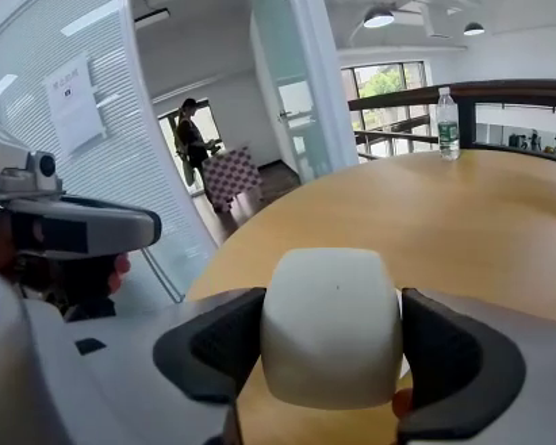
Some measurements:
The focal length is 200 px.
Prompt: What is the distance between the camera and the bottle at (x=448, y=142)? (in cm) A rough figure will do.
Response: From the lens, the bottle at (x=448, y=142) is about 43cm away.

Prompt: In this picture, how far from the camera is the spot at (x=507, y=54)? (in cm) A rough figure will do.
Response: Along the camera's viewing axis, the spot at (x=507, y=54) is 164cm out.

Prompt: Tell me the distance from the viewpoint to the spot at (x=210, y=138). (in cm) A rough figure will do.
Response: Along the camera's viewing axis, the spot at (x=210, y=138) is 395cm out.

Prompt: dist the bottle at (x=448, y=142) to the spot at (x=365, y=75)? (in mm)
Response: The distance from the bottle at (x=448, y=142) to the spot at (x=365, y=75) is 4898mm.

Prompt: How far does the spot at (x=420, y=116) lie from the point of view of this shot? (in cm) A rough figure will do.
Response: In this image, the depth of the spot at (x=420, y=116) is roughly 423cm.

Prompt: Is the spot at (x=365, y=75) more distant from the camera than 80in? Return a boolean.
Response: True

